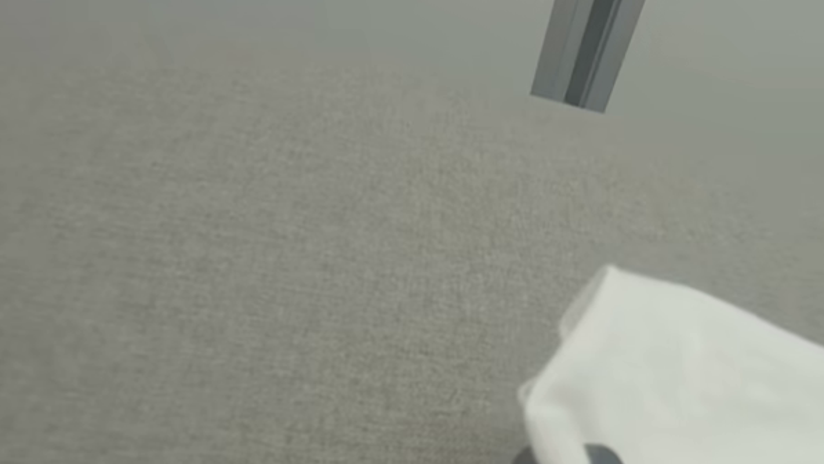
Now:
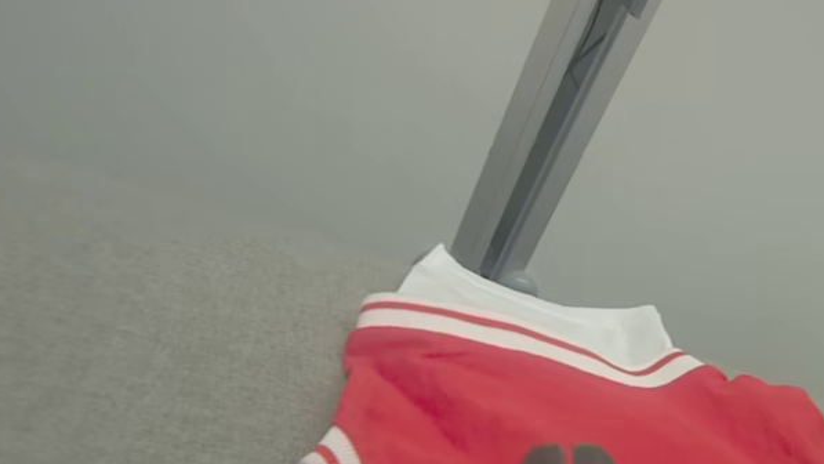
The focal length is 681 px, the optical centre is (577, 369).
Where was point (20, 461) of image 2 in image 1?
[173, 170]
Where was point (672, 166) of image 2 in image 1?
out of view
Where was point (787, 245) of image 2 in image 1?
out of view
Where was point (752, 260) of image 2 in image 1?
out of view
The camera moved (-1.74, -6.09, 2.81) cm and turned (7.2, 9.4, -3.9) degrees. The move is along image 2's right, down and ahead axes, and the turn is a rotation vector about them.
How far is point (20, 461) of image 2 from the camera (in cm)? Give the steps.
Match in image 1: (173, 170)
Lens distortion: too large to triangulate
Depth by eye ≈ 14.3 cm
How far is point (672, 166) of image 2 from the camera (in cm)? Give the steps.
Match in image 1: out of view, so can't triangulate
Depth by eye ≈ 57.9 cm
